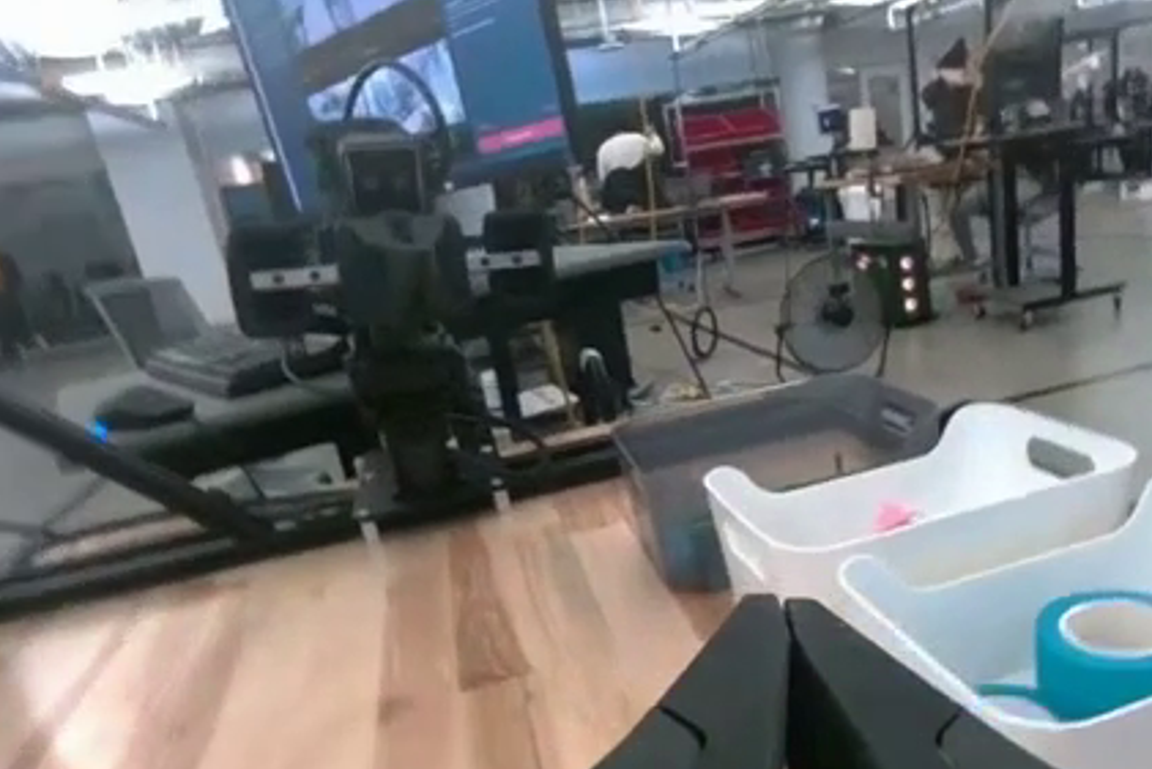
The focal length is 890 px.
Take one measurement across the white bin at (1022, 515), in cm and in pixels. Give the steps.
True span ≈ 21.2 cm
Edges: (724, 553), (1133, 451)
Span in pixels = √((1133 - 724)² + (553 - 451)²) = 422 px
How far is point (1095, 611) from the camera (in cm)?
36.0
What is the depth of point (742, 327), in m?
4.45
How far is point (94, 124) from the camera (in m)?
3.82
